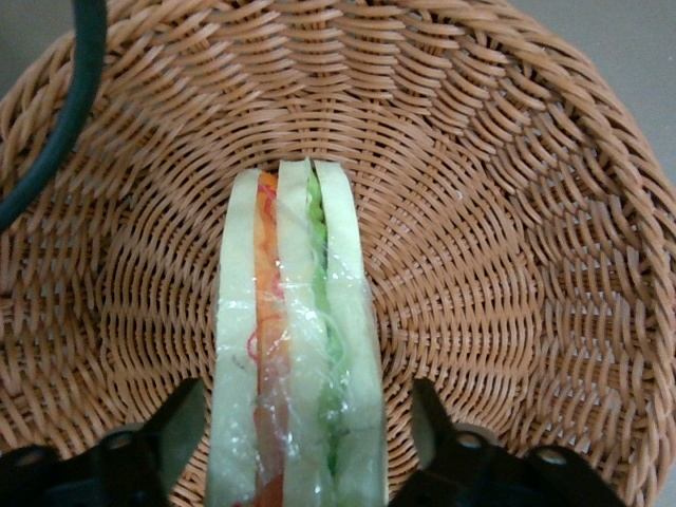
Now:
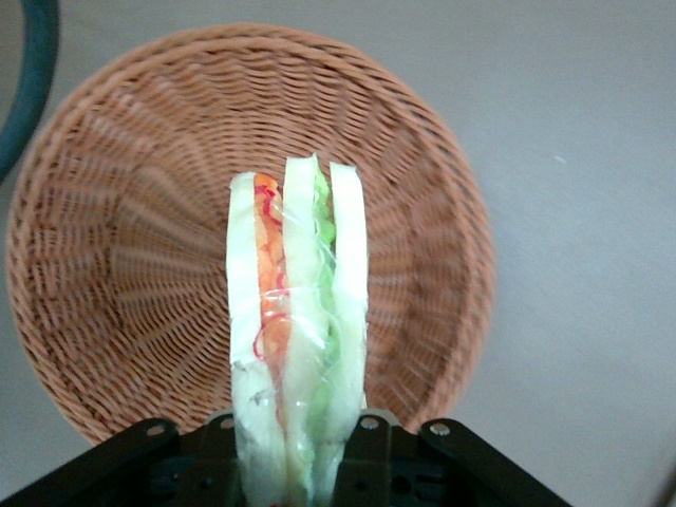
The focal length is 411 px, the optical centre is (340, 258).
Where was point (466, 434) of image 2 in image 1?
on the gripper
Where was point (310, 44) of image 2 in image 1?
[527, 38]
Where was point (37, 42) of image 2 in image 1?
out of view
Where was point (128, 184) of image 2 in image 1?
[166, 153]
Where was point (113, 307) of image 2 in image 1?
[93, 319]
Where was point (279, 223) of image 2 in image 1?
moved
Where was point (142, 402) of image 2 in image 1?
hidden
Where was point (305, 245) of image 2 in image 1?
moved
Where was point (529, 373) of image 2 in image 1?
out of view
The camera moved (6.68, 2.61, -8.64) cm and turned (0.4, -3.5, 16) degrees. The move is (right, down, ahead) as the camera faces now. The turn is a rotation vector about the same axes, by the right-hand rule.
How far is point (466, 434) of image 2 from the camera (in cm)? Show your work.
In image 1: it moves with the camera, so can't triangulate
Depth ≈ 10.8 cm
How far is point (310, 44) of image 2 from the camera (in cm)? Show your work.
In image 1: (527, 38)
Lens distortion: small
Without the rotation = (527, 38) rotated by (-0.4, 3.5, -16) degrees = (487, -11)
Disparity in x = 487 − 310 = 177 px
Pixels from centre = 487 − 340 = 147 px
Depth = (focal length × move right − pixels from centre × move ahead) ÷ disparity = (411 × 6.68 − 147 × (-8.64)) ÷ 177 = (2745.48 − (-1270.08)) ÷ 177 = 4015.56 ÷ 177 = 22.7 cm
